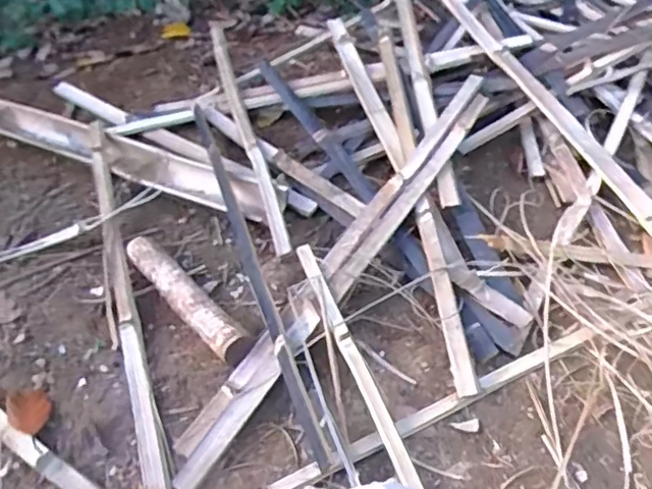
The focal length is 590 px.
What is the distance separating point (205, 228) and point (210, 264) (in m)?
0.100

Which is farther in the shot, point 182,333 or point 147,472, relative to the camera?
point 182,333

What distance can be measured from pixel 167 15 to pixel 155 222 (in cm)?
112.6

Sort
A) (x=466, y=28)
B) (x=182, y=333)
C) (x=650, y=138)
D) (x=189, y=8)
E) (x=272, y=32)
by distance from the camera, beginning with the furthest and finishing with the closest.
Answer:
(x=189, y=8) > (x=272, y=32) > (x=466, y=28) > (x=650, y=138) > (x=182, y=333)

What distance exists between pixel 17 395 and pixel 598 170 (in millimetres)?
1053

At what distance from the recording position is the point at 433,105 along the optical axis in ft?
4.120

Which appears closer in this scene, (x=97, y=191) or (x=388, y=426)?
(x=388, y=426)

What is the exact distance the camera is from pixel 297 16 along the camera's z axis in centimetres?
189.8

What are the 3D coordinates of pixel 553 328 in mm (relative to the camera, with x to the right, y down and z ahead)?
(353, 130, 913)

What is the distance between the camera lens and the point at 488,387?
2.836ft

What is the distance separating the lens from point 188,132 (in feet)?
4.561

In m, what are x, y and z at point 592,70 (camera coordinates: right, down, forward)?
(0.540, -0.352, 1.194)

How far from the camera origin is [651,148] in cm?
117.4

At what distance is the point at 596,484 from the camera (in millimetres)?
759

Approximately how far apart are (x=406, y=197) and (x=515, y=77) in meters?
0.370

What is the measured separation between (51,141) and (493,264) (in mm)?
1079

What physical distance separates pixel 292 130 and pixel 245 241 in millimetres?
351

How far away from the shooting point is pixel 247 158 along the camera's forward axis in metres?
1.222

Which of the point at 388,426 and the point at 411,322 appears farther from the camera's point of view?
the point at 411,322

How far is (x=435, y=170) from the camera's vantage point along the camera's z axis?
1.064 meters

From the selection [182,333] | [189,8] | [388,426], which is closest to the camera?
[388,426]

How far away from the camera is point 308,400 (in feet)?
2.832

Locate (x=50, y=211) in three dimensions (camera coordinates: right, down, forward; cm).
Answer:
(-59.6, -7.2, 127.4)
